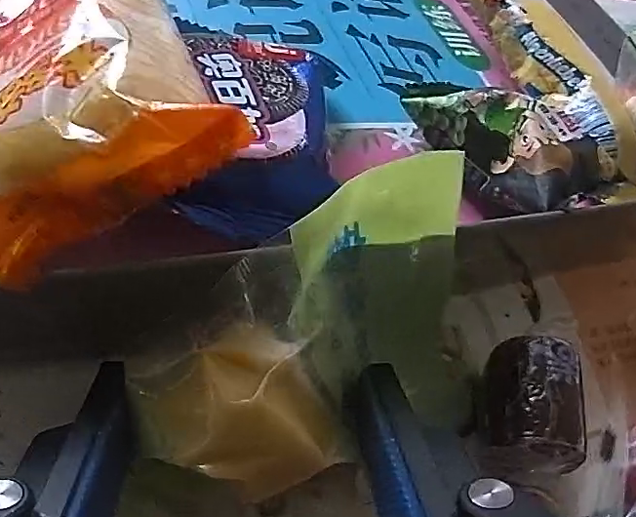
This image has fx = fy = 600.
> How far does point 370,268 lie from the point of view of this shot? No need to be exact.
11 cm
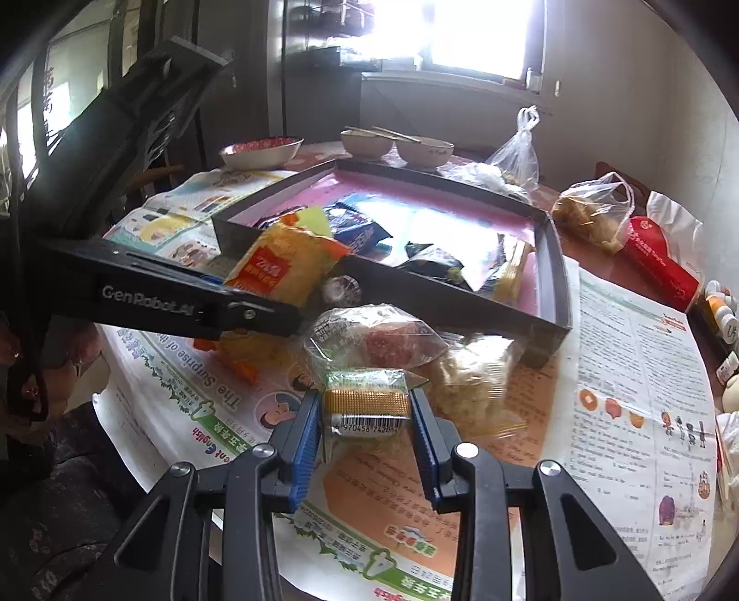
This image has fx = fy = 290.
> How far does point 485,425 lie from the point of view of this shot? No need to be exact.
12 cm
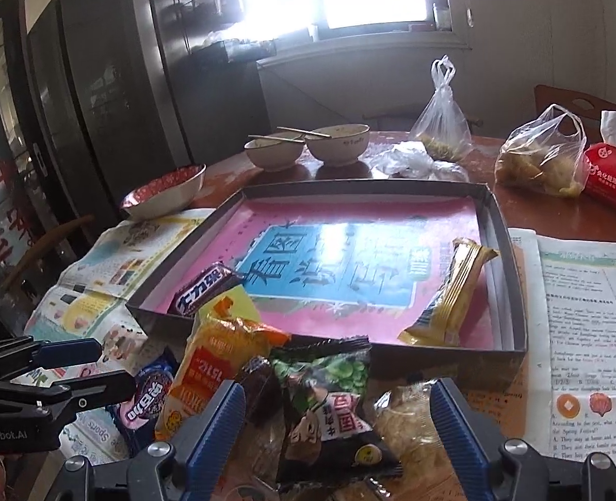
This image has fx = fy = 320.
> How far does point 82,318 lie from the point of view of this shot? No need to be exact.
31 cm
